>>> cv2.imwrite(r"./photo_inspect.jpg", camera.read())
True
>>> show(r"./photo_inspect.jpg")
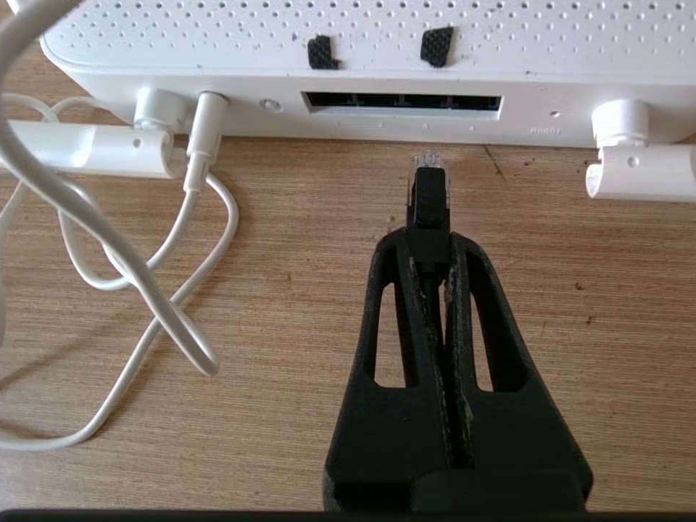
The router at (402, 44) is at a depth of 11.9 centimetres.
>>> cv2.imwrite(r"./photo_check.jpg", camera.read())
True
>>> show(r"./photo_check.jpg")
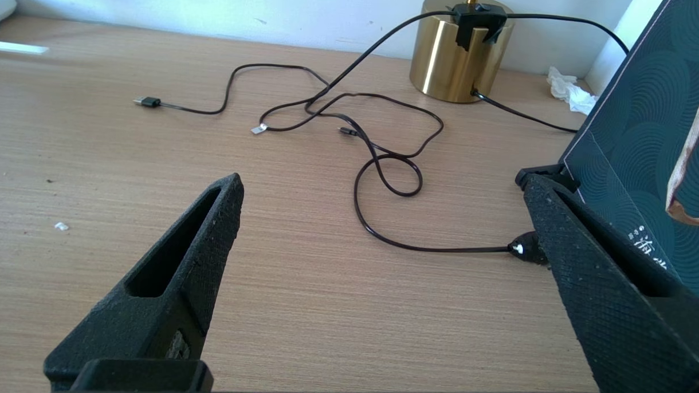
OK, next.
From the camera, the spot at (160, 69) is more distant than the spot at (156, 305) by 42.2 centimetres.
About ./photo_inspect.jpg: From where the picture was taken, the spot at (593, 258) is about 13.8 centimetres away.
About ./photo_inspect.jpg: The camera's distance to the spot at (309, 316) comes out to 15.2 centimetres.
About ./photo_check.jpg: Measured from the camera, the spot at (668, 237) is 27.1 centimetres away.
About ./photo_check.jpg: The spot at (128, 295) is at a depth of 7.2 centimetres.
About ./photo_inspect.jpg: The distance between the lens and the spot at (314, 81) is 12.7 centimetres.
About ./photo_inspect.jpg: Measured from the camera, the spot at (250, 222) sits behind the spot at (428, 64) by 4.8 centimetres.
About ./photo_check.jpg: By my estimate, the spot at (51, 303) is 27.3 centimetres from the camera.
